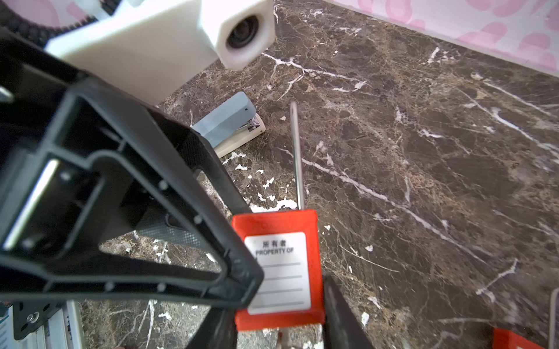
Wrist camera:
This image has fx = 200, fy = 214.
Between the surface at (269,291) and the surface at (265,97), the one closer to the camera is the surface at (269,291).
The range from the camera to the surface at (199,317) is 7 centimeters.
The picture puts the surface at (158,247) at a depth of 30 centimeters.
